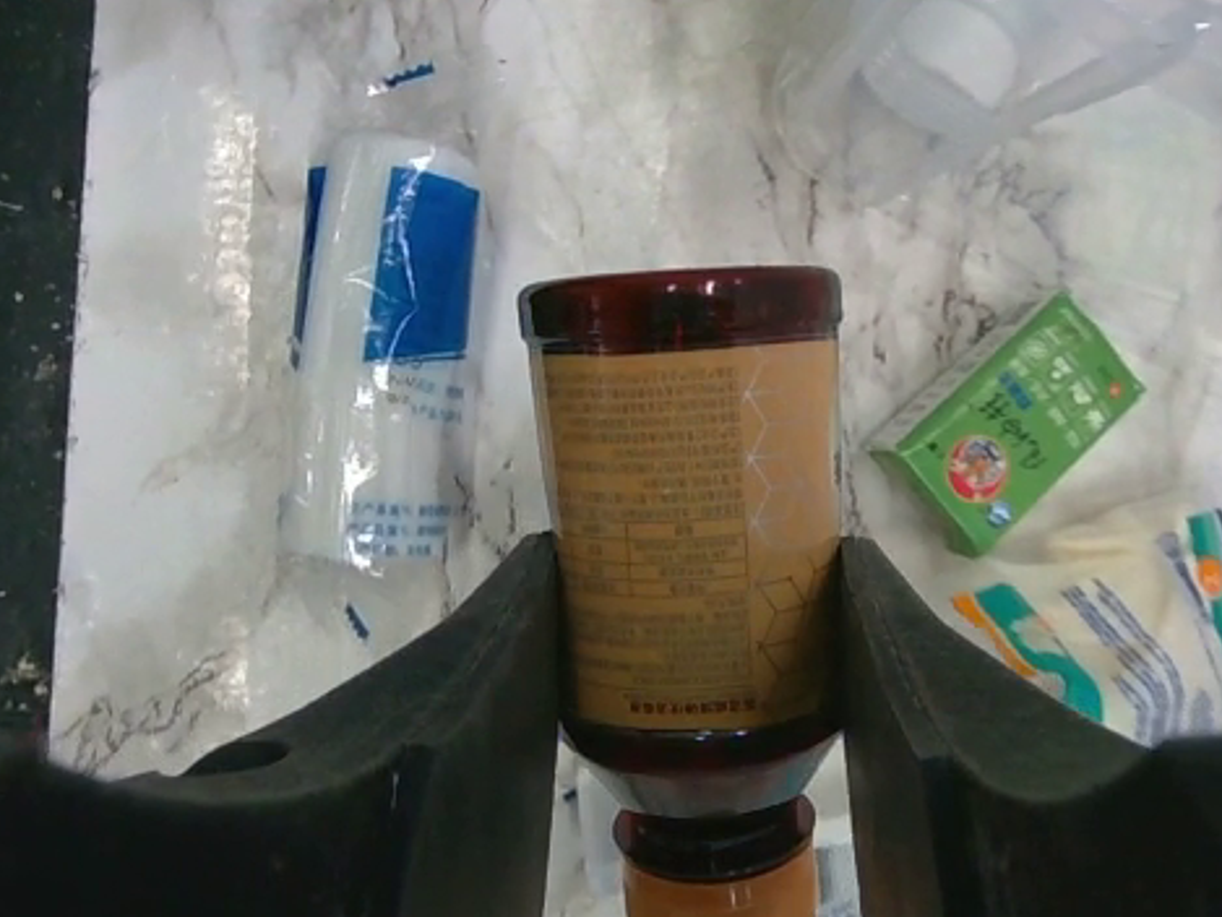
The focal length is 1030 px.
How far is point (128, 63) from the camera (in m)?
0.210
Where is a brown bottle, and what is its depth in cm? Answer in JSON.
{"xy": [694, 420], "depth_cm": 12.6}
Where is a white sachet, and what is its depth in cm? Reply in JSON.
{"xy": [1124, 629], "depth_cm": 22.1}
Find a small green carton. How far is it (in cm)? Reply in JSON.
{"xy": [1007, 420], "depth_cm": 23.3}
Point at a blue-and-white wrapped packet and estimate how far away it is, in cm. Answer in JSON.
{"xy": [381, 355], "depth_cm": 19.2}
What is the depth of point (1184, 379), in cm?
26.7
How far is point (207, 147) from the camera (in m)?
0.214
